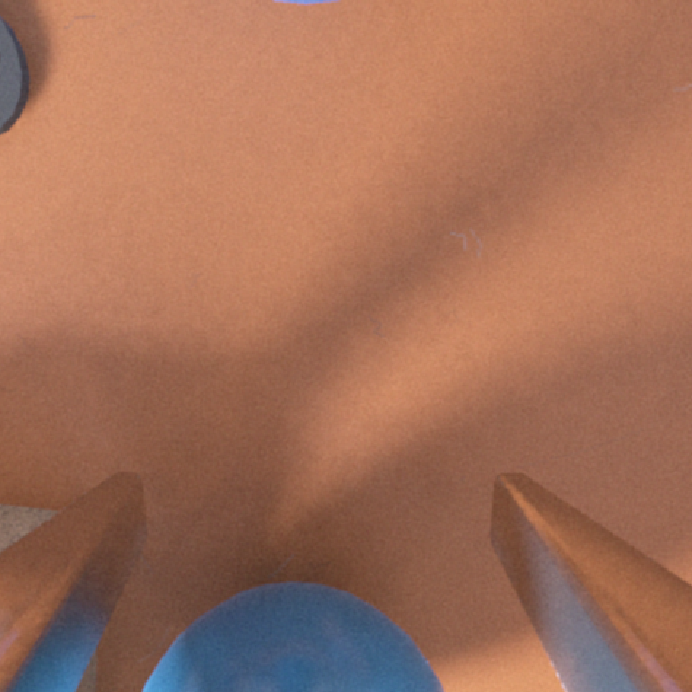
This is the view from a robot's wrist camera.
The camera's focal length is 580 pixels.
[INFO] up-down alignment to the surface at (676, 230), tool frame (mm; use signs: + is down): -57
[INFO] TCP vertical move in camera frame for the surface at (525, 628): down
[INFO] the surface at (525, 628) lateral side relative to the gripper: right
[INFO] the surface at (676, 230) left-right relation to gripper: right
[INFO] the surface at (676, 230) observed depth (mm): 124
